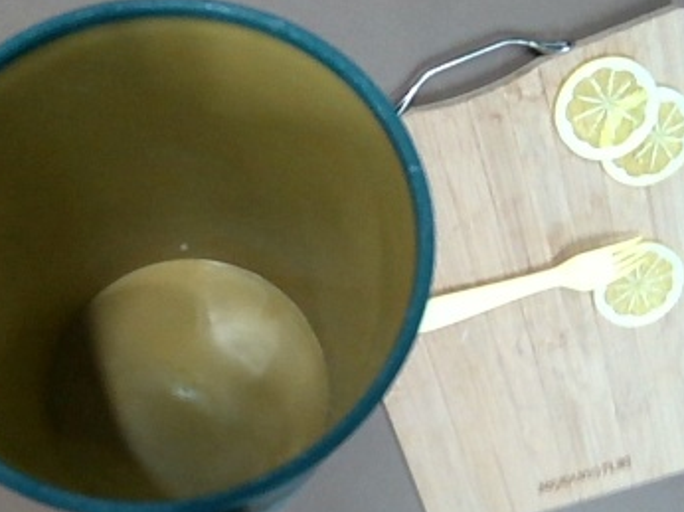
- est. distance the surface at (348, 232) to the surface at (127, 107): 5 centimeters.
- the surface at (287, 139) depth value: 14 centimeters.
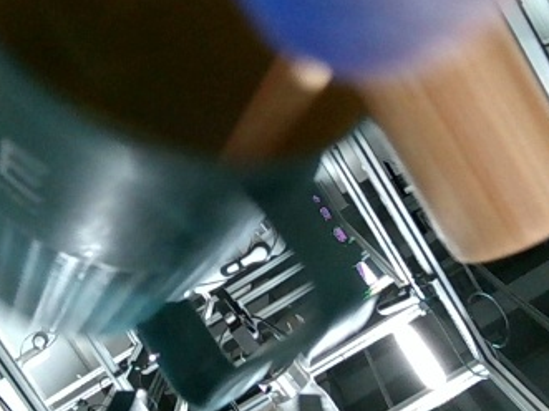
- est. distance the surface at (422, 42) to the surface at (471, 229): 3 centimeters.
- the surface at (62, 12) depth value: 13 centimeters.
